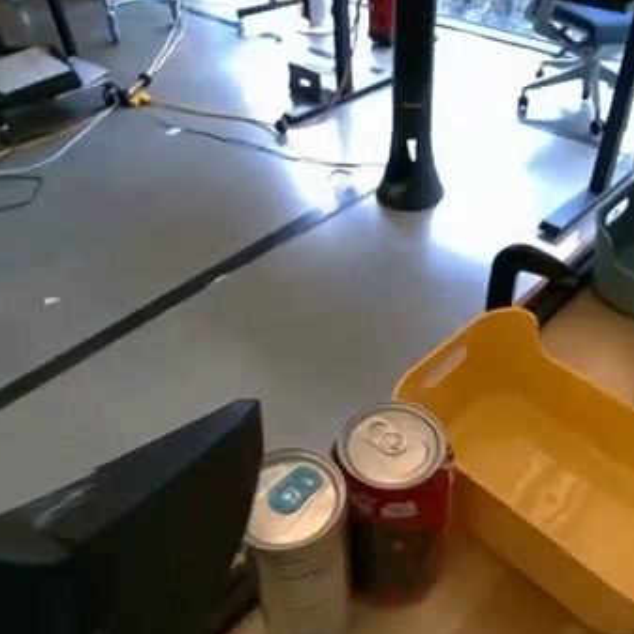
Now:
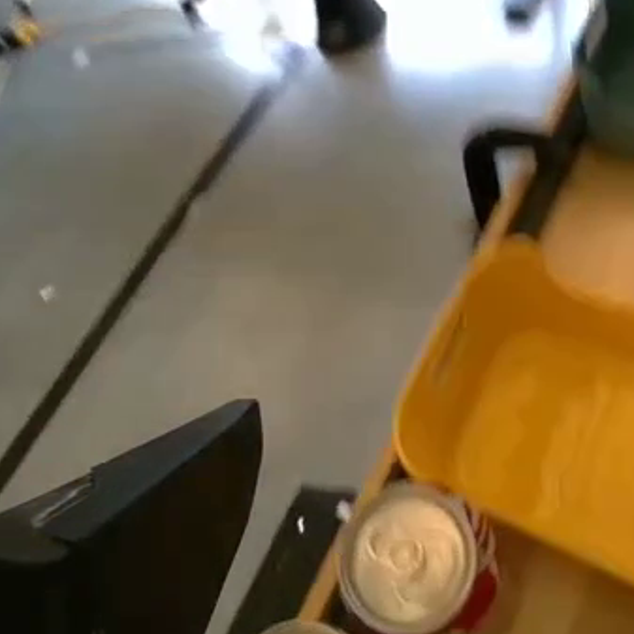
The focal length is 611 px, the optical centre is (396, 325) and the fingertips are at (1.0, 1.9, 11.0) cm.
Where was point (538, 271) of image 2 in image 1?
[533, 339]
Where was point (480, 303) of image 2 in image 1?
[480, 344]
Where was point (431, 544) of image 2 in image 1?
[412, 442]
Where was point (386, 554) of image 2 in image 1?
[378, 437]
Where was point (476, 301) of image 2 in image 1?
[479, 340]
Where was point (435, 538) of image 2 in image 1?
[416, 440]
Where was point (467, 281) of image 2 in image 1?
[479, 318]
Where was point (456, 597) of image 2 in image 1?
[420, 476]
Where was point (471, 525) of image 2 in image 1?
[444, 440]
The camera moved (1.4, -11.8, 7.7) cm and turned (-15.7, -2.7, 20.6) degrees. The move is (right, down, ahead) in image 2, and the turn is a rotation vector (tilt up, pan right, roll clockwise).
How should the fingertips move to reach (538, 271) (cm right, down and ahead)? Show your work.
Match in image 1: (533, 339)
Lens distortion: small
Corrected for the turn = (533, 339) rotated by (15.7, 2.7, -20.6) degrees = (535, 113)
Shift in y = 113 - 271 = -158 px
Pixels from centre = 113 - 325 = -212 px
Depth = (focal length * move down - pixels from centre * move ahead) / shift = (611 * (-11.8) - (-212) * 7.7) / (-158) = (-7209.8 - (-1632.4)) / (-158) = -5577.4 / (-158) = 35.3 cm
Right of the camera = (x - centre x) * depth / focal length = (538 - 396) * 35.3 / 611 = 8.2 cm
Down from the camera = (y - centre y) * depth / focal length = (271 - 325) * 35.3 / 611 = -3.1 cm
Offset = (right, down, depth) - fingertips = (8.2, -3.1, 35.3) - (1.0, 1.9, 11.0) = (7.2, -5.0, 24.3) cm
Between the fingers? no
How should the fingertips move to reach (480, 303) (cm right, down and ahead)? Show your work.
Match in image 1: (480, 344)
Lens distortion: small
Corrected for the turn = (480, 344) rotated by (15.7, 2.7, -20.6) degrees = (483, 139)
Shift in y = 139 - 303 = -164 px
Pixels from centre = 139 - 325 = -186 px
Depth = (focal length * move down - pixels from centre * move ahead) / shift = (611 * (-11.8) - (-186) * 7.7) / (-164) = (-7209.8 - (-1432.2)) / (-164) = -5777.6 / (-164) = 35.2 cm
Right of the camera = (x - centre x) * depth / focal length = (480 - 396) * 35.2 / 611 = 4.8 cm
Down from the camera = (y - centre y) * depth / focal length = (303 - 325) * 35.2 / 611 = -1.3 cm
Offset = (right, down, depth) - fingertips = (4.8, -1.3, 35.2) - (1.0, 1.9, 11.0) = (3.8, -3.2, 24.2) cm
Between the fingers? no
